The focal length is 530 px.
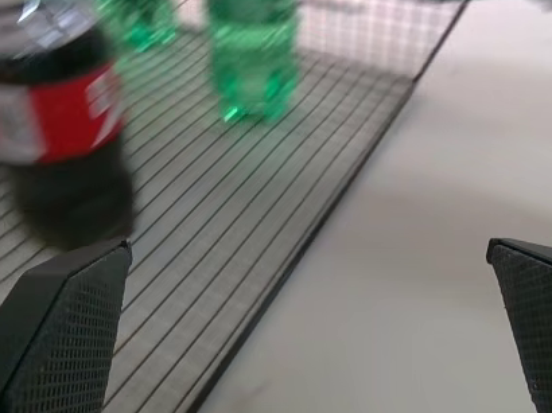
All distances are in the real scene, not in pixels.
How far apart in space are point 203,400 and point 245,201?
0.12 m

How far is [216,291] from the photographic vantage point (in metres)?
0.25

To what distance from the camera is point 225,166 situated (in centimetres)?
32.5

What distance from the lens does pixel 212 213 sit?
0.956 feet

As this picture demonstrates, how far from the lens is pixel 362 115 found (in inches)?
14.60

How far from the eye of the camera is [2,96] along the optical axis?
19.8cm

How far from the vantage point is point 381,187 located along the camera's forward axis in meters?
0.31

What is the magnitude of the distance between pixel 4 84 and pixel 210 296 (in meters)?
0.12

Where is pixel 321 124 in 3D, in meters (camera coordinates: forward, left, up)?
(0.362, -0.030, 0.056)

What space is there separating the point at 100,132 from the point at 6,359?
17.4 cm

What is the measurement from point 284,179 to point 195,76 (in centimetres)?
14.3

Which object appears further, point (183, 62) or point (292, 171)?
point (183, 62)

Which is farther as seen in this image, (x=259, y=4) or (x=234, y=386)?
(x=259, y=4)

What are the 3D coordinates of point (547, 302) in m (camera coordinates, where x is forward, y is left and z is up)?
(0.085, -0.043, -0.015)

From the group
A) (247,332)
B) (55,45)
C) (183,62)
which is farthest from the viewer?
(183,62)

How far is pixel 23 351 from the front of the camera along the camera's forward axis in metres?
0.06

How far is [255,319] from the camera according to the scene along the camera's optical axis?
239 millimetres

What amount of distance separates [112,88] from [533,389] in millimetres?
191

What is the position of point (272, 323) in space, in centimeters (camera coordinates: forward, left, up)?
(23.8, 0.2, -5.2)

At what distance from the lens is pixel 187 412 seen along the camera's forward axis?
0.20 meters

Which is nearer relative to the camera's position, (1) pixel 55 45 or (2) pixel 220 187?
(1) pixel 55 45

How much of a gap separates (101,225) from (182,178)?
0.07m

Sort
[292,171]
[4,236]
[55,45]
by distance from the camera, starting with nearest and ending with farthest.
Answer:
[55,45], [4,236], [292,171]
